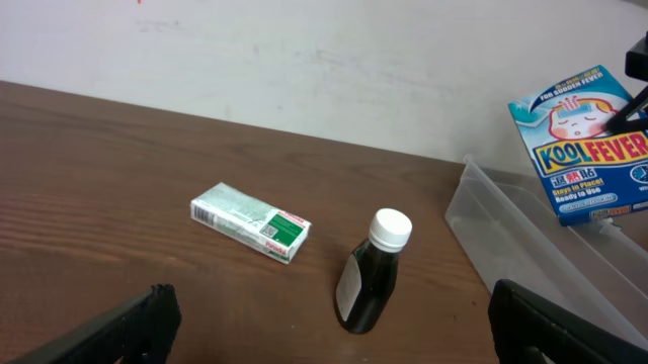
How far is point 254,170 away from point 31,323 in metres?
0.29

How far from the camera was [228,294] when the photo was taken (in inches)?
11.47

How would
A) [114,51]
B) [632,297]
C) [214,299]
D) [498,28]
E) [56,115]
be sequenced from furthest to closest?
[498,28]
[114,51]
[56,115]
[632,297]
[214,299]

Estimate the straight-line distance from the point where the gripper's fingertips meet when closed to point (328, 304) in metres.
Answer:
0.23

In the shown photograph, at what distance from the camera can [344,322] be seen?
0.946 feet

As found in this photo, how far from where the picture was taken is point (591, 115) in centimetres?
35.5

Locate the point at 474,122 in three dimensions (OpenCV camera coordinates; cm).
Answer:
(29.0, -11.7, 64.2)

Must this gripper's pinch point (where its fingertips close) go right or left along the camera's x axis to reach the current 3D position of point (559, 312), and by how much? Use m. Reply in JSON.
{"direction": "right", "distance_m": 0.052}

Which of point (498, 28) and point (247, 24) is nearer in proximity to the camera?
point (247, 24)

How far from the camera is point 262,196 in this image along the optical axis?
0.43 metres

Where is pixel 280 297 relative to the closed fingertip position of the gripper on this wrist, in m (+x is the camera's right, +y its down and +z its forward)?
(-0.041, 0.073, 0.207)

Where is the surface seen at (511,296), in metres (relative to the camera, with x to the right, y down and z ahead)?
(0.048, 0.030, 0.084)

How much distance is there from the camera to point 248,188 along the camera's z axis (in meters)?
0.44

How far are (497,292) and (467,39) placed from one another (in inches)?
22.39

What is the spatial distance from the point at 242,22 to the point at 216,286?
0.40 meters

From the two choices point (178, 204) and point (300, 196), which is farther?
point (300, 196)

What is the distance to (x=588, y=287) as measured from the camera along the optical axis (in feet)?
0.85

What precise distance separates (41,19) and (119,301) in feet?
1.56

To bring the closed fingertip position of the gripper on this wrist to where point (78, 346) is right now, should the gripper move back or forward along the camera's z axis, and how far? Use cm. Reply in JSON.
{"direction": "back", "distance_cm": 3.5}

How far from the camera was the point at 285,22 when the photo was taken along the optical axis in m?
0.51

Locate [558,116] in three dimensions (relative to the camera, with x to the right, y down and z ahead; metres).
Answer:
(0.266, -0.075, 0.373)

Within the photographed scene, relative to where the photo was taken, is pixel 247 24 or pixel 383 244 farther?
pixel 247 24

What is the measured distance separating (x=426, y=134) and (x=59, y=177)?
580 millimetres

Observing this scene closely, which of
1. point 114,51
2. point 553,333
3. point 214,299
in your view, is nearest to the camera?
point 553,333

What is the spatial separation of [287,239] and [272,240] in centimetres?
1.4

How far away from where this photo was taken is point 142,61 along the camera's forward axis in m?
0.52

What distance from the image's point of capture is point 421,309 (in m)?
0.33
